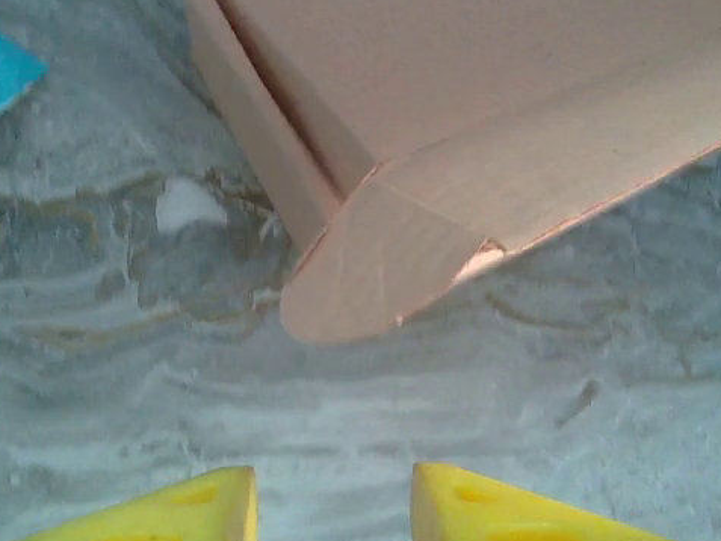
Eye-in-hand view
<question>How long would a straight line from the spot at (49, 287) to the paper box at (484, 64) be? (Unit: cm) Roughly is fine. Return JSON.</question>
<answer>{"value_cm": 13}</answer>
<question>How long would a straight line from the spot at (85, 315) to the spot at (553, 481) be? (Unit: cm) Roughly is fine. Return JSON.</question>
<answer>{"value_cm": 16}</answer>
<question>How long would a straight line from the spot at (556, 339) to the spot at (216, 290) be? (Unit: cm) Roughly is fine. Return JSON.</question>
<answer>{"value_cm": 12}</answer>
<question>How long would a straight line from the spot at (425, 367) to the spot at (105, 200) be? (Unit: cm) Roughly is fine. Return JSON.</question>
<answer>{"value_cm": 11}</answer>
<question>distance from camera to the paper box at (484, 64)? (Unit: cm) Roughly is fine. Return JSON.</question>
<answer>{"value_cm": 13}</answer>
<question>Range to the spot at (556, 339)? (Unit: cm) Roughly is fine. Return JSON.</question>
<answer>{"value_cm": 22}</answer>
